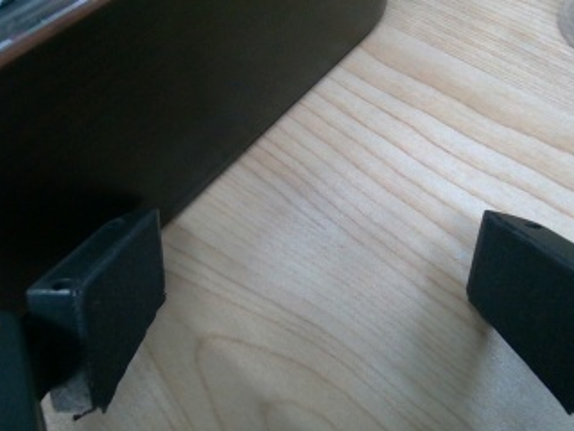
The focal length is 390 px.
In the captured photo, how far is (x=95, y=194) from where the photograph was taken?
7.7 cm

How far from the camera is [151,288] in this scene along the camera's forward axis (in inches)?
3.13

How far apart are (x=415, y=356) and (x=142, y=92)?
8.4cm

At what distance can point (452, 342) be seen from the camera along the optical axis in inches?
3.77

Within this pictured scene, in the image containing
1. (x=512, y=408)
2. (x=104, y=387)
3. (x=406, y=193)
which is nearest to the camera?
(x=104, y=387)

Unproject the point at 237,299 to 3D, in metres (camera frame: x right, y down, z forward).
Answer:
(-0.013, 0.021, 0.100)

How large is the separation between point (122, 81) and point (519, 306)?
8.4cm

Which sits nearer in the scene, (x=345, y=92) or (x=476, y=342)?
(x=476, y=342)

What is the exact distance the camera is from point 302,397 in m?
0.09

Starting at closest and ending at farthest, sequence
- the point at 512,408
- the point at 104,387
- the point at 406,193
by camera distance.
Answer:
the point at 104,387, the point at 512,408, the point at 406,193

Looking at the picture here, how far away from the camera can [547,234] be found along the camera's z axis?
0.249 ft

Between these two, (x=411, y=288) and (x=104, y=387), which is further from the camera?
(x=411, y=288)

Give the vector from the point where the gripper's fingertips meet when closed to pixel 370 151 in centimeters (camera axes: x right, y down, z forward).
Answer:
(2.0, -2.6, 1.0)

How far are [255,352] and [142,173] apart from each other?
50 millimetres

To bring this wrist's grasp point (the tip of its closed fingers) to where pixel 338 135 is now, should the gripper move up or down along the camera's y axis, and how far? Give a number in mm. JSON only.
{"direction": "up", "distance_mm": 32}

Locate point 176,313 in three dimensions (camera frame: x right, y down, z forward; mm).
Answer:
(-28, 25, 98)

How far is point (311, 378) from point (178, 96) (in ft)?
0.23

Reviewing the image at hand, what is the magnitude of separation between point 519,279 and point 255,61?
7.6 cm

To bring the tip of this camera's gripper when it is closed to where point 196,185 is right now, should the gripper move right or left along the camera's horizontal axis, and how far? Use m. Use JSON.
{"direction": "left", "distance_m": 0.031}

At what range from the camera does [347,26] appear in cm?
12.8

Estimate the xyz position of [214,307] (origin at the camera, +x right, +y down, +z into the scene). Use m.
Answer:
(-0.019, 0.024, 0.099)

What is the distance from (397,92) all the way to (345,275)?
0.07 m

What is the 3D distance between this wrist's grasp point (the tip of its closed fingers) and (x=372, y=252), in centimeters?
1.8

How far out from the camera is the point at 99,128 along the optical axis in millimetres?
68

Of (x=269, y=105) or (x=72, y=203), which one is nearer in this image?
(x=72, y=203)

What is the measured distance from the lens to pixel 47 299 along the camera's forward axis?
5.4 centimetres

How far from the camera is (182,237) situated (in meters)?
0.11
